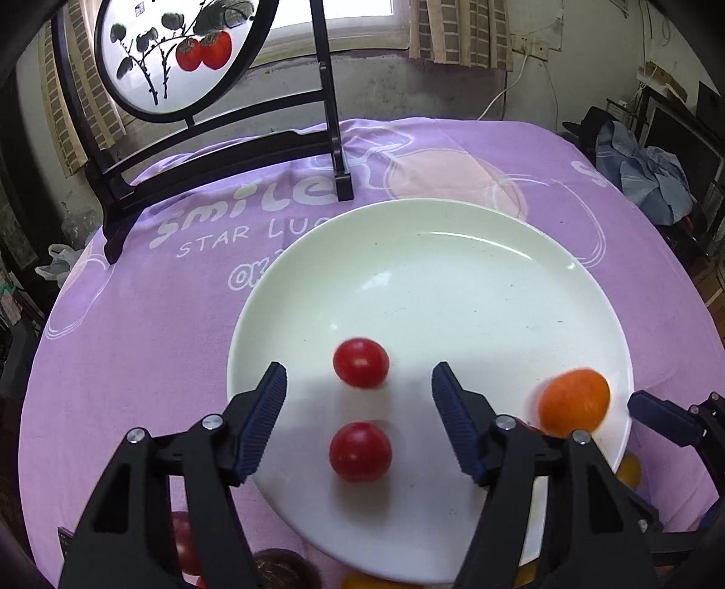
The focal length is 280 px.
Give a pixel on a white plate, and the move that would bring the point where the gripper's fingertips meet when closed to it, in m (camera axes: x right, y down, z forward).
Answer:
(453, 254), offset (0.075, -0.069, 0.078)

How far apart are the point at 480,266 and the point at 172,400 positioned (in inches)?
9.96

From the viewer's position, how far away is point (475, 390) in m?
0.15

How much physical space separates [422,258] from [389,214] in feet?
0.14

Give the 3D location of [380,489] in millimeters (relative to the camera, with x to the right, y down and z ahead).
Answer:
(12, 98, 119)

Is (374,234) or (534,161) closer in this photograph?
(374,234)

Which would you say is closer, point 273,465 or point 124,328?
point 273,465

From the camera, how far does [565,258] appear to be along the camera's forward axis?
0.567ft

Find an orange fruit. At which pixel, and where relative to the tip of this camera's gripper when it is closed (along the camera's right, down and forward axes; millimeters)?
[572,400], offset (108, 17, -28)

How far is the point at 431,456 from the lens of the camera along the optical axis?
0.420 feet

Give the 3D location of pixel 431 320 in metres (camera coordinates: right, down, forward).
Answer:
(0.048, 0.014, 0.180)

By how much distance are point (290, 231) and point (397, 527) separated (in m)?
0.24

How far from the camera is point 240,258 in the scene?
0.761 feet

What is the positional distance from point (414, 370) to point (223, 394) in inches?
4.93

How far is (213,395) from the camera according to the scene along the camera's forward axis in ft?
0.53

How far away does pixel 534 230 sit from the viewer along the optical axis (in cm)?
18.9

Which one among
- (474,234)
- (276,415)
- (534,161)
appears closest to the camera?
(276,415)

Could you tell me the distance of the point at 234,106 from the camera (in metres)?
0.70

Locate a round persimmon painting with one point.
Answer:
(181,50)

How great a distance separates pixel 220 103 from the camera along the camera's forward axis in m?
0.67
